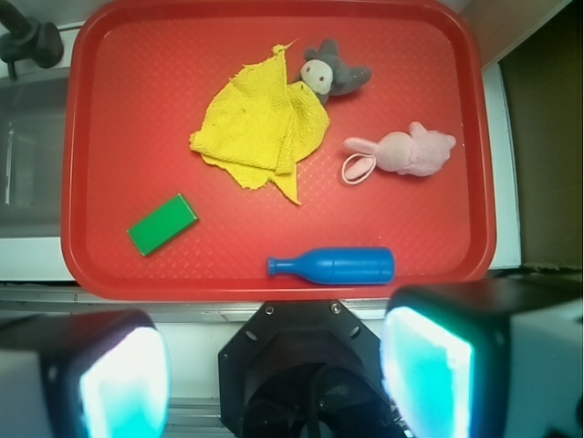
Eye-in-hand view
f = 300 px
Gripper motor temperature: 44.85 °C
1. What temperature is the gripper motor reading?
The gripper motor is reading 44.85 °C.
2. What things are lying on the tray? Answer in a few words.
Yellow cloth, two plush toys, green block, blue bottle
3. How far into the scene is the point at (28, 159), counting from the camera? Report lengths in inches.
The depth is 11.7 in.
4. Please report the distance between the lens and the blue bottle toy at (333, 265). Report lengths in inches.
Roughly 10.5 in.
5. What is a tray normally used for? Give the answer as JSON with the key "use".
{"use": "holding or carrying things"}
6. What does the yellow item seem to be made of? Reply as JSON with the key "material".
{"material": "fabric"}
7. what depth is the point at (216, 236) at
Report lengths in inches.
The camera is 11.6 in from the point at (216, 236).
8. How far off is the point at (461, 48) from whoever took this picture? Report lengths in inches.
Around 11.9 in.
